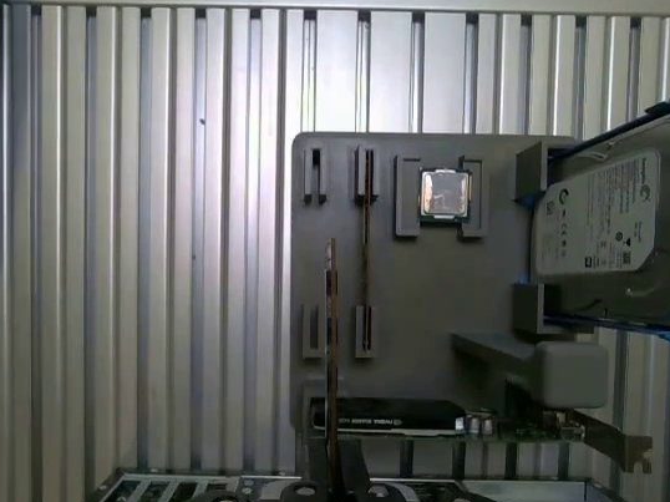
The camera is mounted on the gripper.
Prompt: Teleop here, how wide is the square silver processor chip so I can set the jaws?
Response: roughly 3.4 centimeters

Prompt: How far is the square silver processor chip from where the picture was taken?
Response: roughly 33.7 centimeters

